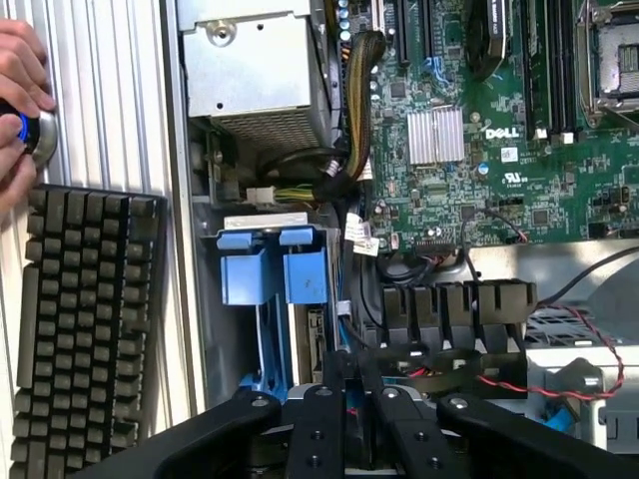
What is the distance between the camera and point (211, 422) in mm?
91

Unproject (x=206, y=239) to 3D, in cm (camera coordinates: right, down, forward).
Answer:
(-6.1, -0.2, 21.1)

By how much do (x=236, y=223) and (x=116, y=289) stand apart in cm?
20.9

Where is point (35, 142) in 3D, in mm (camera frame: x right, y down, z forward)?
(-267, -96, 366)

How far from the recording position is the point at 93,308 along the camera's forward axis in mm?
360

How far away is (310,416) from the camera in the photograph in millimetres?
93

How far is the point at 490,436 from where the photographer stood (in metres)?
0.089

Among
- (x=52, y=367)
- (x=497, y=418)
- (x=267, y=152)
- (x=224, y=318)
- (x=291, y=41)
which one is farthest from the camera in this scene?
(x=52, y=367)

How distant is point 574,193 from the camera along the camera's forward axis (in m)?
0.322

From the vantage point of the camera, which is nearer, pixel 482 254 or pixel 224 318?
pixel 224 318

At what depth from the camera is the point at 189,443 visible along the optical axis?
0.272ft

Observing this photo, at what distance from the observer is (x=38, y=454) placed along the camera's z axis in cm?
36.9

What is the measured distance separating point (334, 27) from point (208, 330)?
268mm

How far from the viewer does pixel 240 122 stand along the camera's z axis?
0.211m

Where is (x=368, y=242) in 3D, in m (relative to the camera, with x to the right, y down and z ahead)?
(0.036, -0.001, 0.282)

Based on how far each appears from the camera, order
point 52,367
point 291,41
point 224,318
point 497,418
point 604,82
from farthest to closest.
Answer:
point 52,367
point 604,82
point 224,318
point 291,41
point 497,418

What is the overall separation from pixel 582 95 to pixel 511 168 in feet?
0.261

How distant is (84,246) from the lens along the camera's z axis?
357 millimetres

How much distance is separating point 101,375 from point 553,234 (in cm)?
41.5

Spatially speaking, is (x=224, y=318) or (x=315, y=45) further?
(x=224, y=318)

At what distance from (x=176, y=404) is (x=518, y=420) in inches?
14.87

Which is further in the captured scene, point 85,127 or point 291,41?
point 85,127

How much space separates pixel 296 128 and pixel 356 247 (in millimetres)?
96
